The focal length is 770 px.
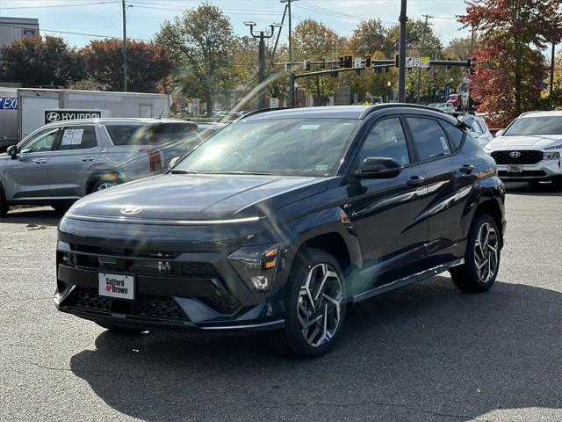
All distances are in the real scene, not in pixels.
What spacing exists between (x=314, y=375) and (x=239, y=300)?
718 millimetres

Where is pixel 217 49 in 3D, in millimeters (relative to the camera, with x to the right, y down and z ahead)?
(-6468, -16371, 78688)

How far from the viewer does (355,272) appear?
5582mm

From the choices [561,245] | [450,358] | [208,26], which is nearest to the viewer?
[450,358]

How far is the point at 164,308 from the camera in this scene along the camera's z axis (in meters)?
4.83

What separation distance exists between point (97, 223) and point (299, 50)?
7357 centimetres

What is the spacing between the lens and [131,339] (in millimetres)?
5762

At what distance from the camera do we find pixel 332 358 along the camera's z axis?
5297 millimetres

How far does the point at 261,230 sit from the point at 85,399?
1.43 m

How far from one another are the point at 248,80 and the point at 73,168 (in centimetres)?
6362

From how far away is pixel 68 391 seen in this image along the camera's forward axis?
4621 mm

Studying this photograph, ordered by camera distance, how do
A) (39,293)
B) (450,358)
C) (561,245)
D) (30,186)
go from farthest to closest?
(30,186), (561,245), (39,293), (450,358)

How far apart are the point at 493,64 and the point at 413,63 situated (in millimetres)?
14097

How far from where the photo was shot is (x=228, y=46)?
78.7 m

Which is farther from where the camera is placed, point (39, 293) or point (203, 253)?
point (39, 293)

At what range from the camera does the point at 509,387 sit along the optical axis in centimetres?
475

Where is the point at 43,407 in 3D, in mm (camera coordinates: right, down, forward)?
(-1336, 1104, 4355)

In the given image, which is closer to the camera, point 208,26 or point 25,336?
point 25,336

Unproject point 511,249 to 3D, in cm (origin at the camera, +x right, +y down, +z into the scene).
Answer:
(299, 50, 1006)

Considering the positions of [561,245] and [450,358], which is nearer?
[450,358]

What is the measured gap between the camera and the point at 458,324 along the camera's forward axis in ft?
20.5

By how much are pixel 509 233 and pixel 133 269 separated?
26.2 ft

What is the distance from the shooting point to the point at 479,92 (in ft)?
105
